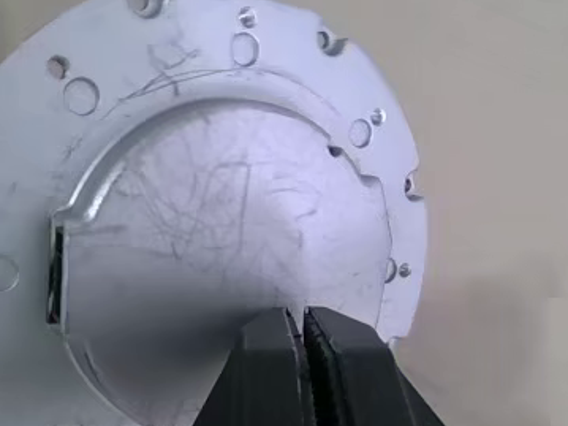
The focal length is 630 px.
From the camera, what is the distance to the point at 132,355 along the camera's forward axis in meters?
0.095

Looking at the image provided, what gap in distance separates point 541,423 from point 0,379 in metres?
0.120

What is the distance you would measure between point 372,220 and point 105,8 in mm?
57

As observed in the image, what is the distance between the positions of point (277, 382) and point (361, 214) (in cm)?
5.0

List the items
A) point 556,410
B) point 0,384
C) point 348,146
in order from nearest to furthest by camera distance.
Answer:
point 0,384 < point 348,146 < point 556,410

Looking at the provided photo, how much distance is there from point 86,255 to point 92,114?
0.84 inches

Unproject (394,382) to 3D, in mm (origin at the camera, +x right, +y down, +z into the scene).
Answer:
(13, 19, 70)

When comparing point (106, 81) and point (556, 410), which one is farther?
point (556, 410)

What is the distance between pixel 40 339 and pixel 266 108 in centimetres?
5.1

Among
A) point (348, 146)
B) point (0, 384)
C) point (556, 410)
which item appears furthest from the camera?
point (556, 410)

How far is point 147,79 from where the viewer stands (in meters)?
0.098

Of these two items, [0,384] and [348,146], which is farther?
[348,146]

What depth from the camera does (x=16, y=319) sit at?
8.7 cm

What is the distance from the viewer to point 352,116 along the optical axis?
116mm

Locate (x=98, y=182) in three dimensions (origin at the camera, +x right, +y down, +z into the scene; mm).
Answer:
(-27, -4, 91)

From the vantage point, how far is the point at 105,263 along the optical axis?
0.091 metres

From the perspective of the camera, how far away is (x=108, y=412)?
0.097 m

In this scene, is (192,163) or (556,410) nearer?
(192,163)

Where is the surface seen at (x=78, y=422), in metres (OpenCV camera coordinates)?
(-0.032, 0.033, 0.094)

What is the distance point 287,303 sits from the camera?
10.5 centimetres

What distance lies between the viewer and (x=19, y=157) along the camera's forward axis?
8.8 centimetres

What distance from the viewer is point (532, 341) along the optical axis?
159 millimetres

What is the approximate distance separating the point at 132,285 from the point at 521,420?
10.2 cm
